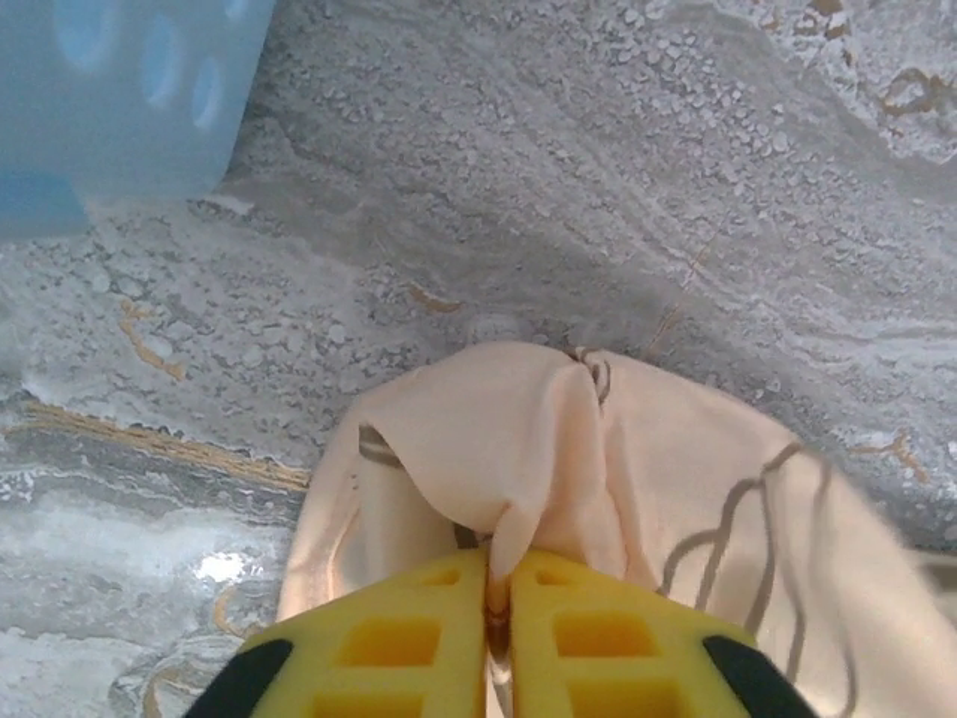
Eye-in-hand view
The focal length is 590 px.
Q1. The cloth @ (592,456) is the goal; which way does the blue basket @ (124,93) move relative to the camera: farther or closer?
A1. farther

Q2. To bring the cloth @ (592,456) over to the blue basket @ (124,93), does the robot need to move it down or up in the image?
A2. up

Q3. With the wrist camera held in place, toward which side should the blue basket @ (124,93) be moved to centre it horizontally in the image?
A3. right

